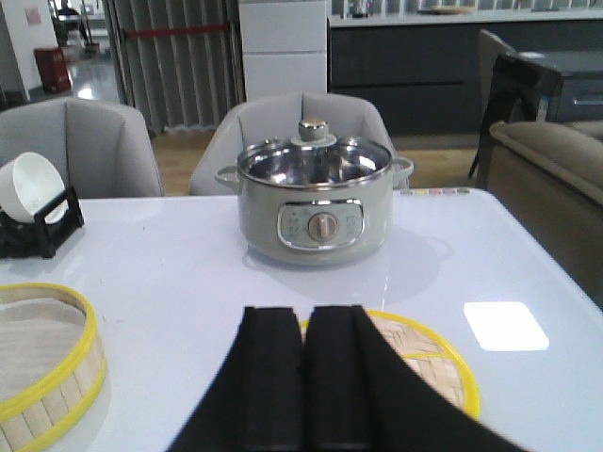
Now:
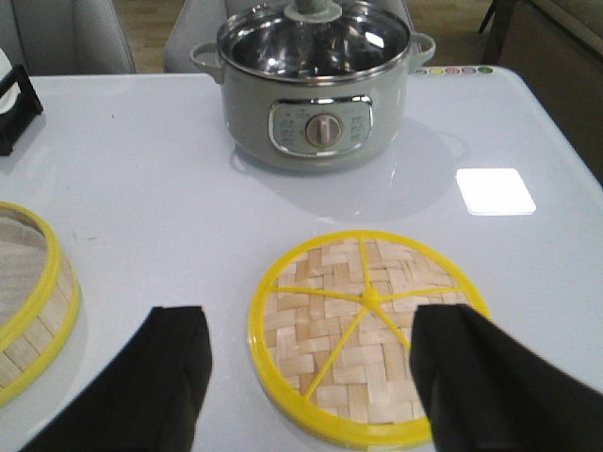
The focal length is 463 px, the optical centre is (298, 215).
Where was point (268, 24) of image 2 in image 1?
[278, 153]
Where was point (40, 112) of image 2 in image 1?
[81, 225]
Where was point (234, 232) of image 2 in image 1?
hidden
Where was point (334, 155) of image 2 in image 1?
[332, 249]
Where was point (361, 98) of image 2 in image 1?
[353, 201]
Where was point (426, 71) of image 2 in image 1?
[412, 192]
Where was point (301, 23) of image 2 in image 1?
[303, 147]
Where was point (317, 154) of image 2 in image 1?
[319, 248]
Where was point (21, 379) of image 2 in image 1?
[51, 431]
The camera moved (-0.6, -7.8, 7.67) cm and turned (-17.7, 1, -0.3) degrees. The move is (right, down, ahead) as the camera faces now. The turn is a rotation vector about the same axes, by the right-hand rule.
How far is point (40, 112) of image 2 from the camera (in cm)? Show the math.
Match in image 1: (81, 225)
Lens distortion: small
Corrected for the turn = (81, 225) rotated by (17.7, -1, 0.3) degrees = (62, 76)
Disparity in y = 76 - 112 = -36 px
Pixels from centre = 76 - 215 = -139 px
Depth = (focal length × move down - pixels from centre × move ahead) / disparity = (463 × (-7.8) - (-139) × 7.67) / (-36) = (-3611.4 - (-1066.13)) / (-36) = -2545.27 / (-36) = 70.7 cm
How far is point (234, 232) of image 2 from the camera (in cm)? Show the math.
Match in image 1: hidden, so can't triangulate
Depth by eye ≈ 53.2 cm
